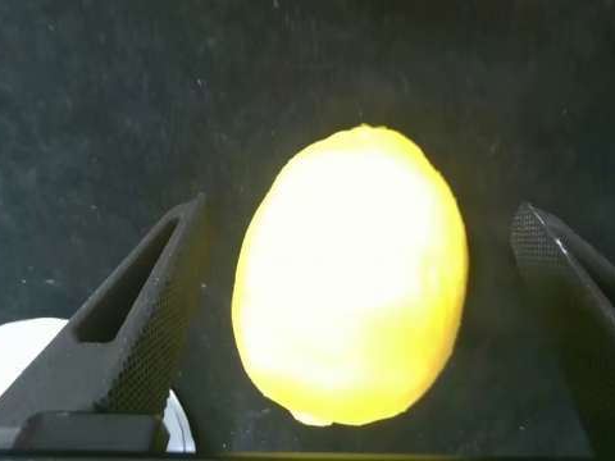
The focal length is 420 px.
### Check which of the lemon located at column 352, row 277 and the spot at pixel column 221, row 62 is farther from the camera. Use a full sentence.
Given the lemon located at column 352, row 277 and the spot at pixel column 221, row 62, the farther one from the lens is the spot at pixel column 221, row 62.

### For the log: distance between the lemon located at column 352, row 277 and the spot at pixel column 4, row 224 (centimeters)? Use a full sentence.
Between the lemon located at column 352, row 277 and the spot at pixel column 4, row 224, the distance is 13.4 centimetres.

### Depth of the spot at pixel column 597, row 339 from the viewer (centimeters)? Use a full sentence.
The spot at pixel column 597, row 339 sits 8.2 centimetres from the camera.

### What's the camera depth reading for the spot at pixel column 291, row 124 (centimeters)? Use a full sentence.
Along the camera's viewing axis, the spot at pixel column 291, row 124 is 13.9 centimetres out.

